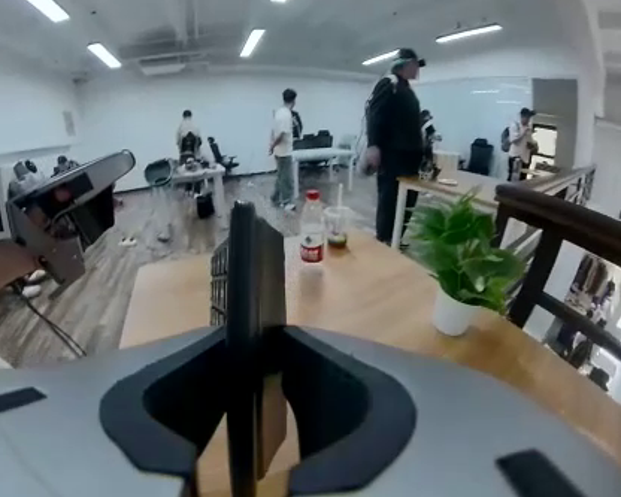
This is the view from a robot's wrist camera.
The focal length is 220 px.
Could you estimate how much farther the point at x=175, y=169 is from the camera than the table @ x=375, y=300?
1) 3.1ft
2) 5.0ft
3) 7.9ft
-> 2
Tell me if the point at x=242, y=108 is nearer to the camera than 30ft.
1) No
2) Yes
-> 2
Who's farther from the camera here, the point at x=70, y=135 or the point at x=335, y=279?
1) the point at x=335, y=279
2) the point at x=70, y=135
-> 2
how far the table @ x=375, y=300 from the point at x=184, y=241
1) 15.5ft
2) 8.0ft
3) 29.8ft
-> 2
